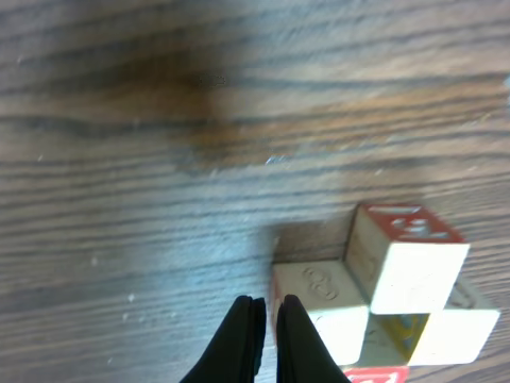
- the X-printed cube at <408, 251> how wide
Answer in metres. A rough figure will do. Just the number.
= 0.04
- From the camera, how far is the X-printed cube at <408, 251> in metres? A rough figure will do. Just the number.
= 0.12
